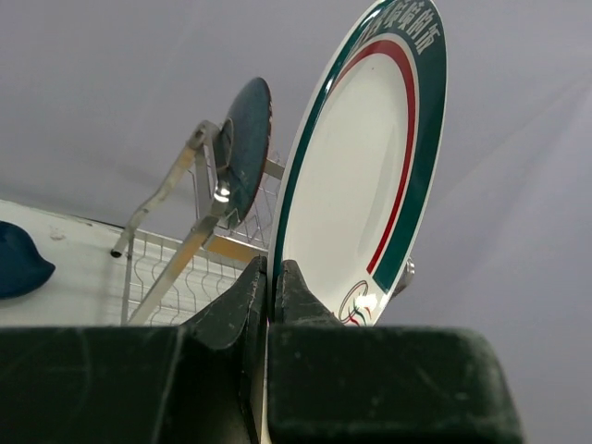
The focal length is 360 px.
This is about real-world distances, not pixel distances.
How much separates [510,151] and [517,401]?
0.62m

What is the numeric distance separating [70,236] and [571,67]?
117.8 cm

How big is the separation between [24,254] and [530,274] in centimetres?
105.8

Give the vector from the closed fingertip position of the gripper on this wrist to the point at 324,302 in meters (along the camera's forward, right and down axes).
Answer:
(0.075, 0.027, 0.030)

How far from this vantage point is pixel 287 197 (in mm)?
127

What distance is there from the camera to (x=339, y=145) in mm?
187

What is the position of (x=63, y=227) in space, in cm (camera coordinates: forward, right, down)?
(74.4, -46.6, 0.3)

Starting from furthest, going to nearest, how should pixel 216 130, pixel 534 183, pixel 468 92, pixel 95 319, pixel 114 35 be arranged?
pixel 534 183 → pixel 468 92 → pixel 95 319 → pixel 114 35 → pixel 216 130

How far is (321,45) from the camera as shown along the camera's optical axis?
67.6 cm

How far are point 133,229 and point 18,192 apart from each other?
0.24 meters

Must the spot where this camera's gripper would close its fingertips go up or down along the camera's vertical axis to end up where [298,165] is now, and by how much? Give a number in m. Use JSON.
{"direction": "up", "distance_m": 0.038}

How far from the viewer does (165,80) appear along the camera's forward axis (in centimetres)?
64.7

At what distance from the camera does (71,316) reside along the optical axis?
634 millimetres

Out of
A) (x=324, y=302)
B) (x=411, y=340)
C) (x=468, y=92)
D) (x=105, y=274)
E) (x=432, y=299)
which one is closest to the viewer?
(x=411, y=340)

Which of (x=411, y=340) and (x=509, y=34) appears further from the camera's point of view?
(x=509, y=34)

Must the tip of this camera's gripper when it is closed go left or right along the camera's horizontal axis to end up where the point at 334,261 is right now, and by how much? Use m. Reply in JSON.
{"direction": "right", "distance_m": 0.033}

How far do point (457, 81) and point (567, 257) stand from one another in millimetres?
463

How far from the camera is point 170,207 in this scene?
857 millimetres

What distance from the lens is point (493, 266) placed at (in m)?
0.92

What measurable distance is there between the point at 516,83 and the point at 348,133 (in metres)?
0.86

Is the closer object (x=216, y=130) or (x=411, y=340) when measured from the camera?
(x=411, y=340)

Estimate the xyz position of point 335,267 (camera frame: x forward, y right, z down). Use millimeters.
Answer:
(228, 29, 26)

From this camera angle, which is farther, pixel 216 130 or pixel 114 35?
pixel 114 35

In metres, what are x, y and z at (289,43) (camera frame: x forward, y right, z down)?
(0.657, 0.000, -0.330)

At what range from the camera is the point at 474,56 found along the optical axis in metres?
0.76

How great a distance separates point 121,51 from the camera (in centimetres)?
59.3

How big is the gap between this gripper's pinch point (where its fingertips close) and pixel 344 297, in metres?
0.11
